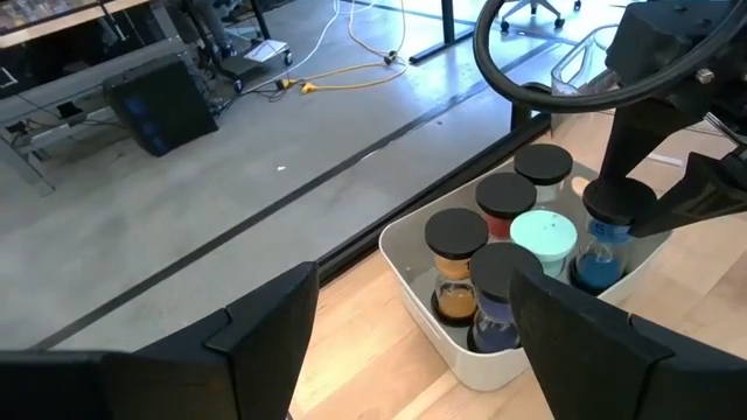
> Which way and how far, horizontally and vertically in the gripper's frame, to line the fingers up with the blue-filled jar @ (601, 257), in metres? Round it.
right: 0.17, then down: 0.08
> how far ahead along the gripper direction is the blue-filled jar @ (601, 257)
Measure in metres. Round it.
0.18
